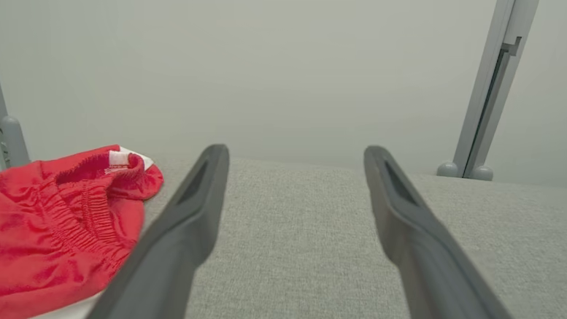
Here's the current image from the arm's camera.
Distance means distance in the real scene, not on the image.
Please determine how far apart the spot at pixel (66,266) and the spot at pixel (263,294) are.
Answer:
Approximately 0.13 m.
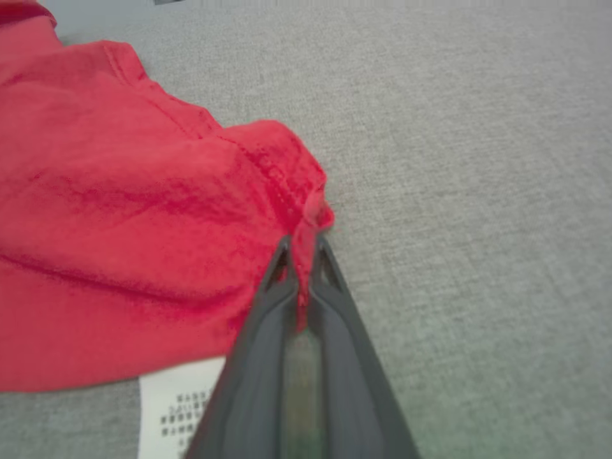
Please determine how far apart the white care label seen at (173,408) and the spot at pixel (222,294) are.
Answer:
Approximately 0.03 m.
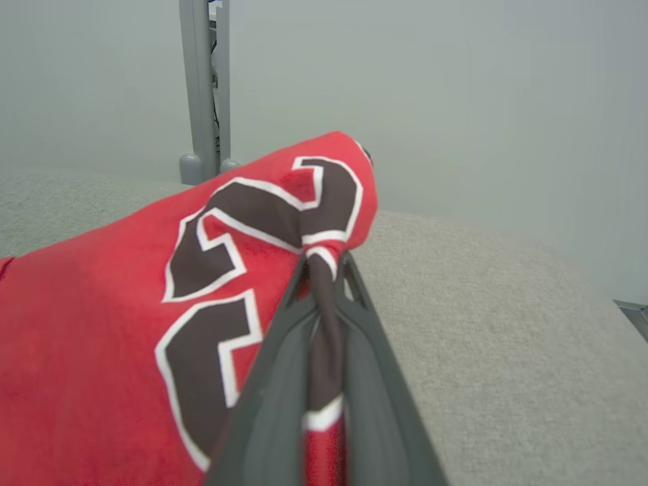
Please determine how far apart the spot at pixel (347,71) and the spot at pixel (538,426) are.
Answer:
Approximately 0.46 m.
